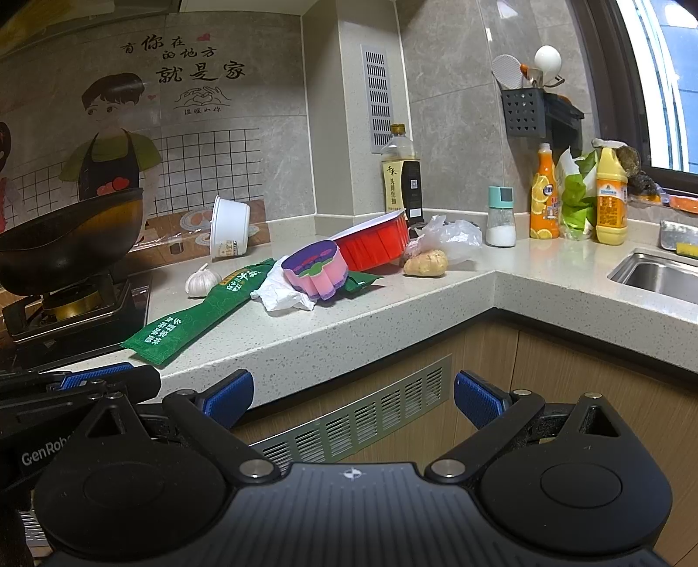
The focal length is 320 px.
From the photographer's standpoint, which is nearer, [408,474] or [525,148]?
[408,474]

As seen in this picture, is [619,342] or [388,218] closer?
[619,342]

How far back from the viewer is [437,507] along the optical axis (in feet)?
0.149

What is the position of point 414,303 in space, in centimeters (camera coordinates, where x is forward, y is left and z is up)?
(33.9, -6.5, -0.9)

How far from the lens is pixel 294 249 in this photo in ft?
2.286

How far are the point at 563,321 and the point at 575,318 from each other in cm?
1.7

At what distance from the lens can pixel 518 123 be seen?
53.5 centimetres

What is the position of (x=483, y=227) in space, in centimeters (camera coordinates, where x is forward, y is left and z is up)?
(65.2, -28.1, 14.5)

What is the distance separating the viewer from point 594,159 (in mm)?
589

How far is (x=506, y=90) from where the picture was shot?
51.8cm

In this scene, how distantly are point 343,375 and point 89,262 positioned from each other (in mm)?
364

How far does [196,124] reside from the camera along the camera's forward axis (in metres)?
0.655

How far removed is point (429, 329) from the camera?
360 mm

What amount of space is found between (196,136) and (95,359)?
630 mm

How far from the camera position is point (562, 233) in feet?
2.117

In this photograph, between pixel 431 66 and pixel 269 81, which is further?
pixel 269 81

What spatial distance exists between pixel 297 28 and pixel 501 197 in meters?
0.757
